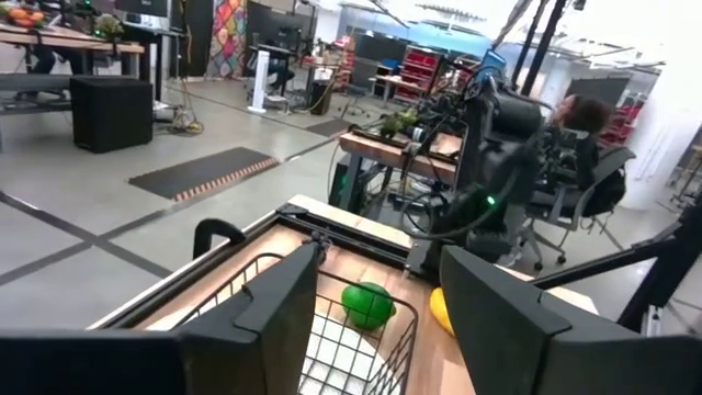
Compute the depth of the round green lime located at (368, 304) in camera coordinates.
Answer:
Approx. 552 mm
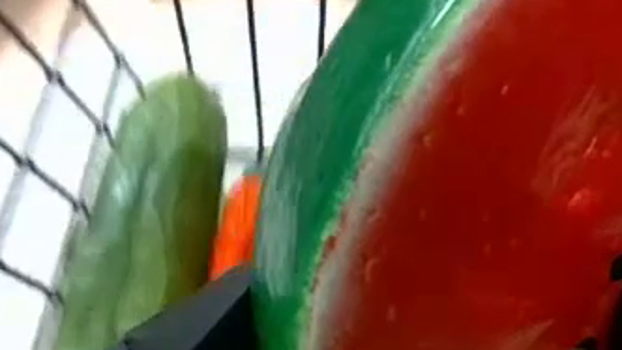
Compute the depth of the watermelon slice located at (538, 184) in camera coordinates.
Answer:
Approx. 74 mm
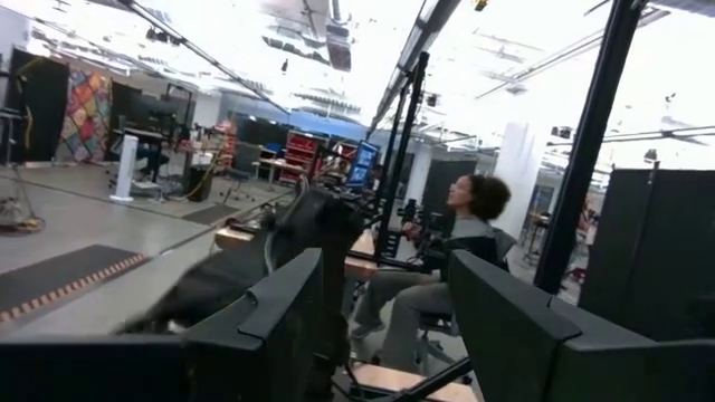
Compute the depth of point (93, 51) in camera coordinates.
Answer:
Approx. 5089 mm
